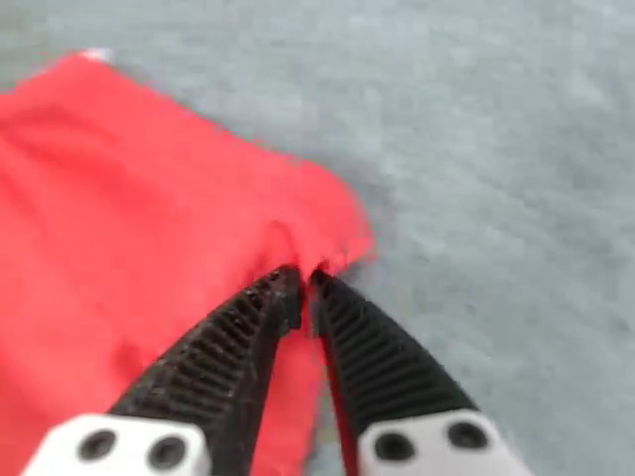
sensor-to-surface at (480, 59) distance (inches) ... 5.8
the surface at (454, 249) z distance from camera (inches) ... 6.0
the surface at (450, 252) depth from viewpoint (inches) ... 6.0
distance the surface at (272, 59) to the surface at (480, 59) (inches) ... 2.7
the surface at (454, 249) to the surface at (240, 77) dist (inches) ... 3.5
